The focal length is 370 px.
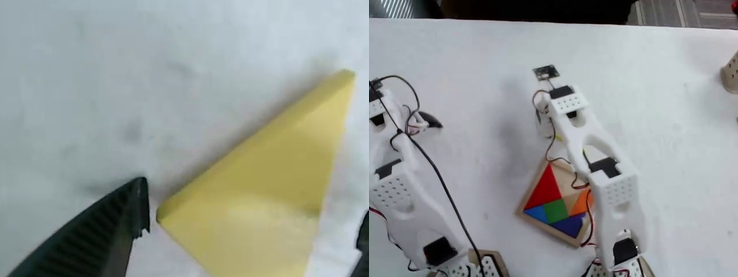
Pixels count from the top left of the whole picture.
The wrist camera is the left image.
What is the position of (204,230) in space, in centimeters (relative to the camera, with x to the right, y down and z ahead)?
(0.7, 3.3, 13.4)

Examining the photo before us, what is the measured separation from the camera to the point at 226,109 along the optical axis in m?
0.12

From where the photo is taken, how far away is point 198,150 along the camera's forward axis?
0.13 meters

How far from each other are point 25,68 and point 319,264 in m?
0.13

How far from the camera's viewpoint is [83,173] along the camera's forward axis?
0.13 m

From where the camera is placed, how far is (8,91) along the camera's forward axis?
0.389 ft

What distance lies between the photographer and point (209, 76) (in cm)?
11.9

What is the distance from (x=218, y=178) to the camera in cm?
12.7

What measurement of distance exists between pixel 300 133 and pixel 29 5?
0.305 feet

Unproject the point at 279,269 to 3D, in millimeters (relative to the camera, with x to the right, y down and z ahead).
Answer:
(37, 51, 145)

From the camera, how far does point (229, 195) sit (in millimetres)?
130

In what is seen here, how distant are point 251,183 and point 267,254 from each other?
0.107 feet

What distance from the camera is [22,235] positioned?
5.51 inches

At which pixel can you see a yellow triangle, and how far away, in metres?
[268, 214], 0.134 metres

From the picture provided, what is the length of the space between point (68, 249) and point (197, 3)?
7.8 cm
